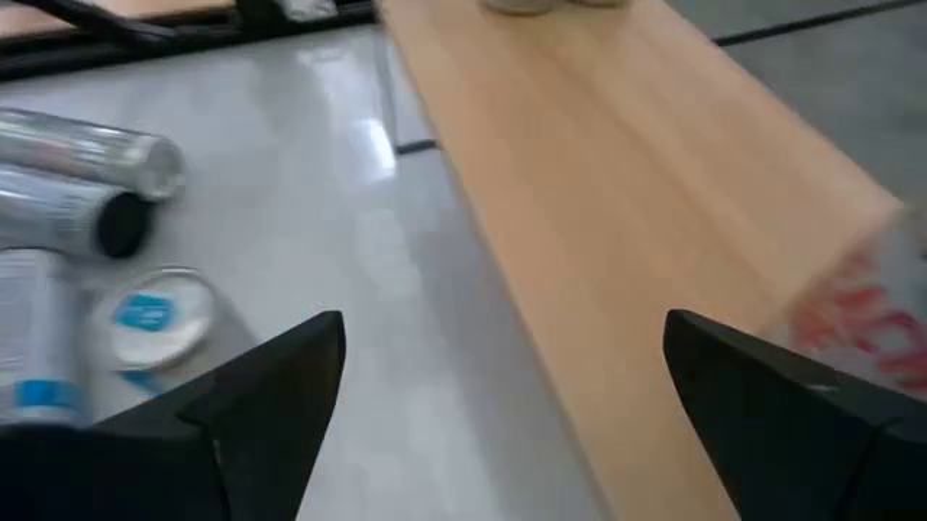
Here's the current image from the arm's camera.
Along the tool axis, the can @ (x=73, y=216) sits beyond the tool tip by 23 cm.
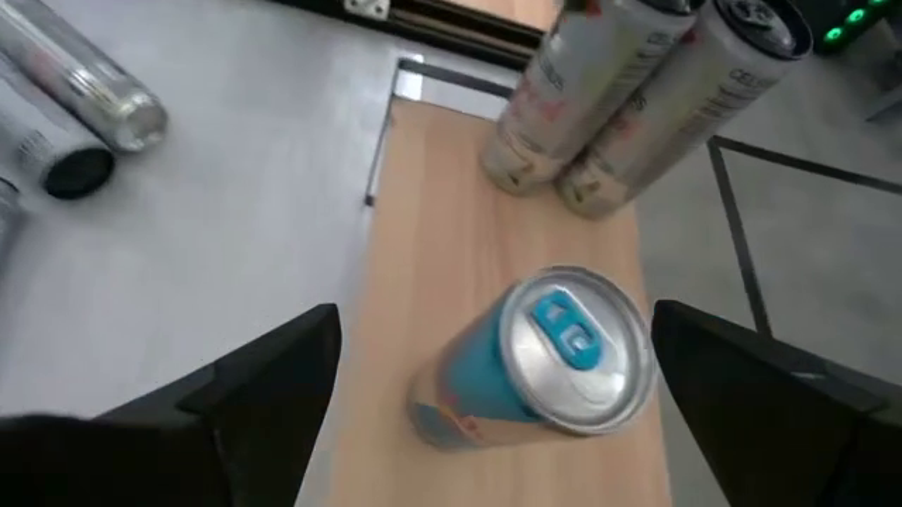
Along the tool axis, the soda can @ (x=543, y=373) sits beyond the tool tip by 2 cm.
